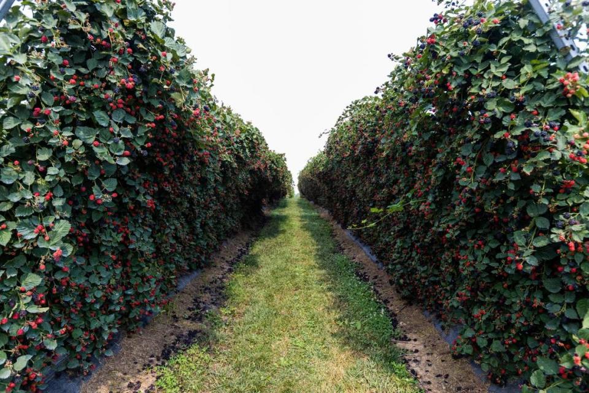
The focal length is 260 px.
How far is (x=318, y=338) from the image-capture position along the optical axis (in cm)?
382

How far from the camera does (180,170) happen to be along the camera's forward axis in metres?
3.96

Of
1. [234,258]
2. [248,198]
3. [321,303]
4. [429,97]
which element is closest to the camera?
[429,97]

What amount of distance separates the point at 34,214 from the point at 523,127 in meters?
4.00

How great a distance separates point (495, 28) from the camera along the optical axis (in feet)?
7.82

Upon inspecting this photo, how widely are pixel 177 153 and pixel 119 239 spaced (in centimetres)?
137

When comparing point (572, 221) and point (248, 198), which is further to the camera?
point (248, 198)

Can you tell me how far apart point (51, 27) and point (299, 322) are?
4.49m

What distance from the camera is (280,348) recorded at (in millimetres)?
3607

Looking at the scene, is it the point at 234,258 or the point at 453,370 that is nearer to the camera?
the point at 453,370

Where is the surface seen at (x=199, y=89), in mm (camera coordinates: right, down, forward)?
(-1243, -1387, 3439)

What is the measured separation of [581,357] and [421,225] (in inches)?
89.2

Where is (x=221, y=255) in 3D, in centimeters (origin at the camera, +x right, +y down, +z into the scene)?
(-197, 159, 710)

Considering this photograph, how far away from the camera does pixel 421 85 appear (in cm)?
303

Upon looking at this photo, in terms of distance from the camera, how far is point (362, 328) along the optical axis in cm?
405

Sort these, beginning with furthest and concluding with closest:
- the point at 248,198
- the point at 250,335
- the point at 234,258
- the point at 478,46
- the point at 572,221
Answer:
the point at 248,198
the point at 234,258
the point at 250,335
the point at 478,46
the point at 572,221

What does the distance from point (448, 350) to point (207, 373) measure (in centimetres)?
304

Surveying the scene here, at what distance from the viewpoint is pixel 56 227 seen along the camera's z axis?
2188 mm

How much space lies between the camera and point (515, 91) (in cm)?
223

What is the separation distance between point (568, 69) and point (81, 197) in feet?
14.1

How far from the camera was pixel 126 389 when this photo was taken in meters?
2.80

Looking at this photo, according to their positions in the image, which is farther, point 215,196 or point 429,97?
point 215,196

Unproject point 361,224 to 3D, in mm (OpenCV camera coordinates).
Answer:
(1878, 787, 7445)
